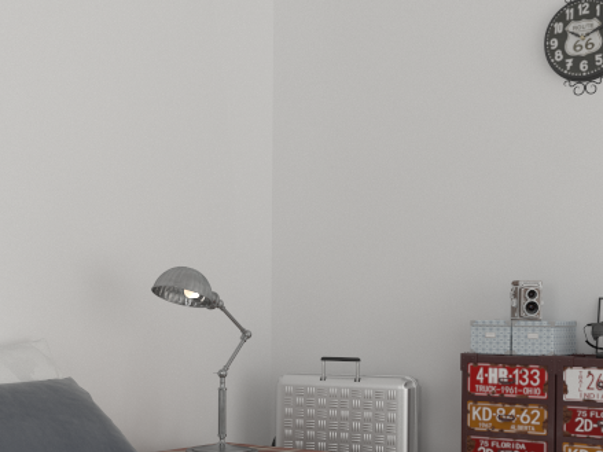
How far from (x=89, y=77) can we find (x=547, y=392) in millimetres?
2086

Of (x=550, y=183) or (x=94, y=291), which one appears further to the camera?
(x=550, y=183)

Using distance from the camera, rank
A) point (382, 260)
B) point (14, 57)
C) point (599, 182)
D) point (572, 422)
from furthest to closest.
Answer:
point (382, 260), point (599, 182), point (572, 422), point (14, 57)

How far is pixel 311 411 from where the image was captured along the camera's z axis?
16.8 feet

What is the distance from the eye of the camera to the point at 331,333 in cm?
547

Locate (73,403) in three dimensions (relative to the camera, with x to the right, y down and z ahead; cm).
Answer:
(-70, 55, 369)

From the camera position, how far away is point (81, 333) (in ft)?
14.9

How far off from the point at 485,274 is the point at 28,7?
2118 mm

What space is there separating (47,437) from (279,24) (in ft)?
9.21

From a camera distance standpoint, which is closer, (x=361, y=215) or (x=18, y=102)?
(x=18, y=102)

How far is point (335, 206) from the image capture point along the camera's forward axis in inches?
216

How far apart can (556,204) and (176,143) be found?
1.54 m

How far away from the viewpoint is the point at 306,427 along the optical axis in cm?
513

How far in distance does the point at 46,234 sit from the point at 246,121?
140 centimetres

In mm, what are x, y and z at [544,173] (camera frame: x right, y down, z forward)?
(953, -200, 4996)

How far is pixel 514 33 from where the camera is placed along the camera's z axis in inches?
201

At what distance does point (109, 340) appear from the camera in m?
4.67

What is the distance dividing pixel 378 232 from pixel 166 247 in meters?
0.96

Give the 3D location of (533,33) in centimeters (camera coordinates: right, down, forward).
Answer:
(91, -76, 506)

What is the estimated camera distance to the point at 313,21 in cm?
561

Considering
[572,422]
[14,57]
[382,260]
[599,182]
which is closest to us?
[14,57]

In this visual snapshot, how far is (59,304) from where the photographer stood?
14.6 ft

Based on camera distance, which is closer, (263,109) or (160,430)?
(160,430)
